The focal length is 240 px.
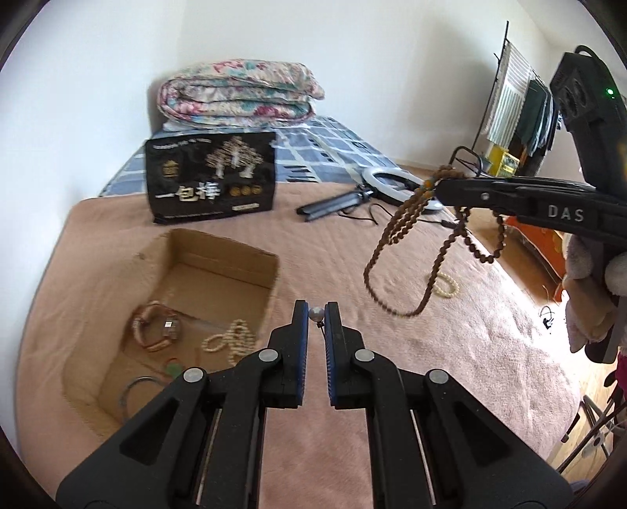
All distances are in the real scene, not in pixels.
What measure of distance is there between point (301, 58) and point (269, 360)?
159.6 cm

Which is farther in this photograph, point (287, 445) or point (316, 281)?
point (316, 281)

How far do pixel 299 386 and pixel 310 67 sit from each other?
161.7cm

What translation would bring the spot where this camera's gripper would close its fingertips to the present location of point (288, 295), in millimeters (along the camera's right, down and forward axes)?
(-34, 29, 184)

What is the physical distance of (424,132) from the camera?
171.1 cm

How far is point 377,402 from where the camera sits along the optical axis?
5.7 cm

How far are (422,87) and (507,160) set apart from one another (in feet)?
3.326

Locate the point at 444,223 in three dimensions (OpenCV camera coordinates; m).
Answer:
(0.327, -0.060, 0.543)

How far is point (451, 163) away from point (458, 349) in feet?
6.363

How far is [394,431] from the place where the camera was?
0.045 meters

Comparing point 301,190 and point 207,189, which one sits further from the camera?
point 301,190

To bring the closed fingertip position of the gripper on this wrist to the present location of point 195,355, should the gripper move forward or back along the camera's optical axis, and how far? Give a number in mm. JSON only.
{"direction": "forward", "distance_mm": 89}

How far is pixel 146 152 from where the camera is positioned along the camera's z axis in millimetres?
295

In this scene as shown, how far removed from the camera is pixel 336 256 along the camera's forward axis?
1.282ft

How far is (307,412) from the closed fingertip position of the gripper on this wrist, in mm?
149

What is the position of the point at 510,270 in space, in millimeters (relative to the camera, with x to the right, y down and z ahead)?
(1102, 129, 1026)

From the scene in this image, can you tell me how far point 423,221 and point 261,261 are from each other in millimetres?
418

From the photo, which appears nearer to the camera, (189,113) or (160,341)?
(160,341)

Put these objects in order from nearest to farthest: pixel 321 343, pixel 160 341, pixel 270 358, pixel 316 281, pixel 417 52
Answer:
pixel 270 358 < pixel 160 341 < pixel 321 343 < pixel 316 281 < pixel 417 52

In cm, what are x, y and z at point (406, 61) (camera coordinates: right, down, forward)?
(66.7, -134.1, 126.4)

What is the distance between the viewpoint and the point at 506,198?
0.099 meters

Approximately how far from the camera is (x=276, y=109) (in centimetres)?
94.2

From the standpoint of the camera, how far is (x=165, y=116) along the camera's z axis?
0.758m

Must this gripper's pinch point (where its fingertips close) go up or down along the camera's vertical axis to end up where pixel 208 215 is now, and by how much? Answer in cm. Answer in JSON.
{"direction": "up", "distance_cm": 9.2}

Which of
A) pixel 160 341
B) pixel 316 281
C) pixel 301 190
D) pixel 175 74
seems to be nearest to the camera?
pixel 160 341

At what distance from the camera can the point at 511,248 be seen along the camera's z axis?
4.036ft

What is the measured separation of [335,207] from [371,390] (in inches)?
17.19
